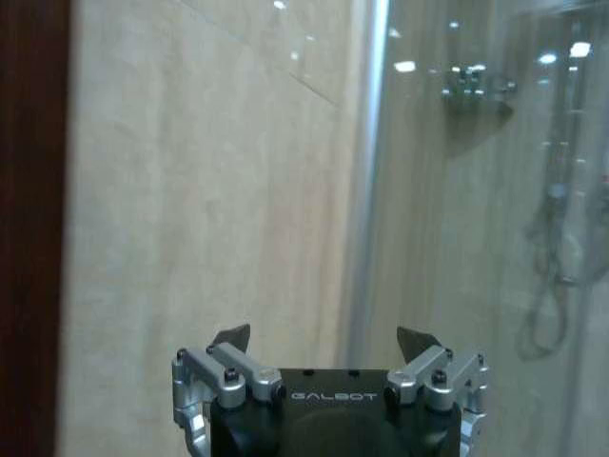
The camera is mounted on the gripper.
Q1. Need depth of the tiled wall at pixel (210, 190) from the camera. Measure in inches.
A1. Depth: 17.8 in.

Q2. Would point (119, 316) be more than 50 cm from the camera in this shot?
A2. no

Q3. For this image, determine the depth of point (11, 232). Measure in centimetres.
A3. That's 26.9 cm.

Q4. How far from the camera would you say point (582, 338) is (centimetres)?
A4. Point (582, 338) sits about 111.2 cm away.

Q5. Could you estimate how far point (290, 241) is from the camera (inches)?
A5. I'd say 23.1 in.

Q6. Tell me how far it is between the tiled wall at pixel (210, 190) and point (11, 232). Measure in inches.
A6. roughly 8.7 in

